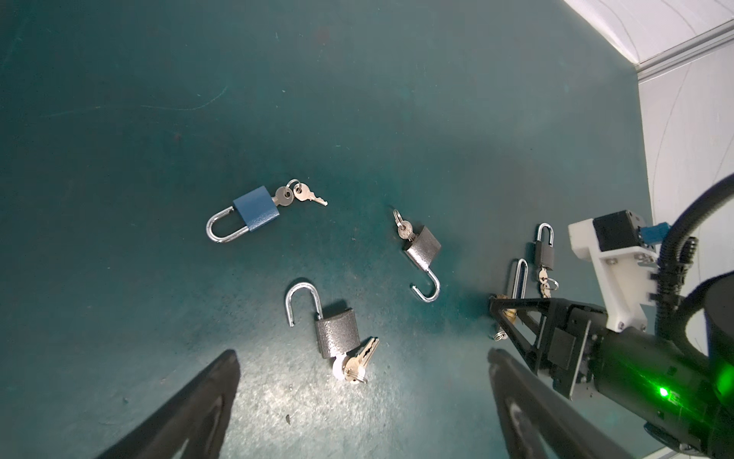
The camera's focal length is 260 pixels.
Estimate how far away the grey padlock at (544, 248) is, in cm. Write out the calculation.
Actual span ≈ 6.5 cm
Endpoints: (544, 222), (544, 268)
Span in pixels = 268 − 222 = 46 px
Distance from the camera = focal length × actual span ÷ span in pixels = 260 × 6.5 ÷ 46 = 36.7 cm
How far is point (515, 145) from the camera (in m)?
0.354
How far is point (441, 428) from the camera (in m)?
0.249
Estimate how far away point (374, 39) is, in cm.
26.7
